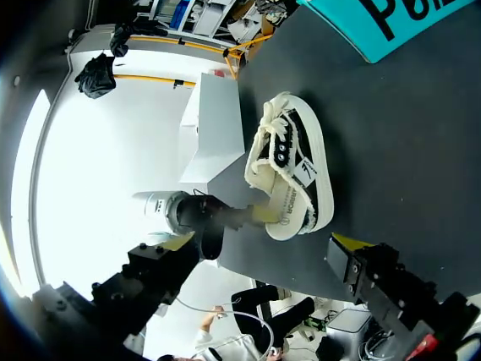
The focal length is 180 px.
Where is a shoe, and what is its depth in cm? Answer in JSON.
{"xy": [290, 172], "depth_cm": 24.2}
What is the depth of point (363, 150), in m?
0.23
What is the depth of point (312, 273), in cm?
29.9
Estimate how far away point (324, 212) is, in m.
0.25
